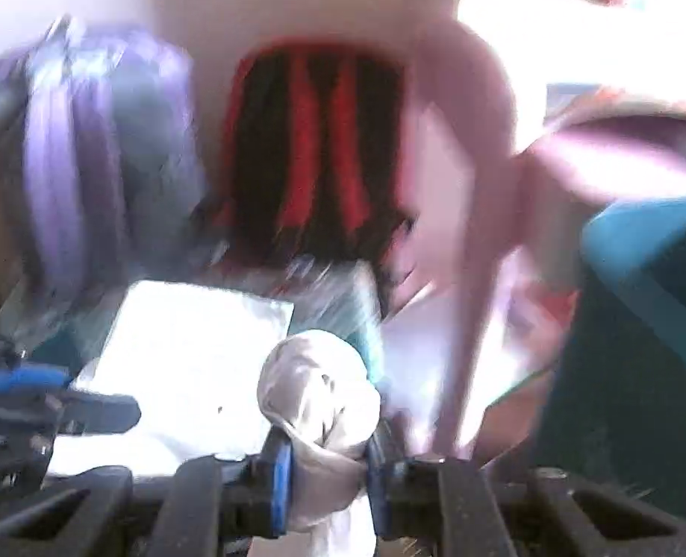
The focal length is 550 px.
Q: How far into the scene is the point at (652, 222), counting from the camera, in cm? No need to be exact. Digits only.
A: 31
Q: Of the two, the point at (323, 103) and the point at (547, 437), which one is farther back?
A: point at (323, 103)
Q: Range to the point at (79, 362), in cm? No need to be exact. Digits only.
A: 72
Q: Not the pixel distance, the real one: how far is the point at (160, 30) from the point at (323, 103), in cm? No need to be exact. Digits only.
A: 29
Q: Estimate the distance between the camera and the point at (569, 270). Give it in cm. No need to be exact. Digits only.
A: 37
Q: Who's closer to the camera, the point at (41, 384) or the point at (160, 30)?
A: point at (41, 384)
